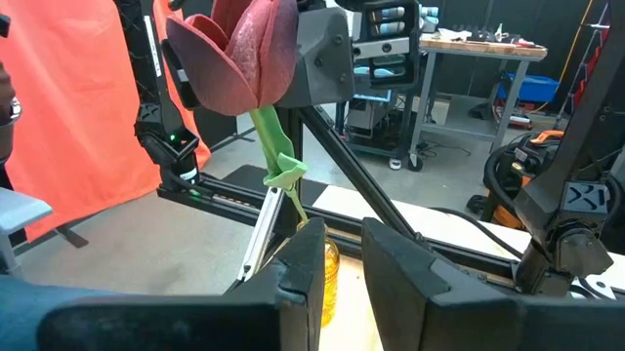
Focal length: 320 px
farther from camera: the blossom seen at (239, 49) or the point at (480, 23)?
It's the point at (480, 23).
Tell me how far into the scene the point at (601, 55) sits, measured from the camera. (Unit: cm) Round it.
Depth: 29 centimetres.
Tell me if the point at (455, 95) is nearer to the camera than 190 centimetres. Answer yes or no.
No.
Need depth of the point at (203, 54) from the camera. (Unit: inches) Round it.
Estimated at 4 inches.
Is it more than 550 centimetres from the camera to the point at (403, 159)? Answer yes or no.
No.
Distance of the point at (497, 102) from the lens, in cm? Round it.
Maybe 290 centimetres.
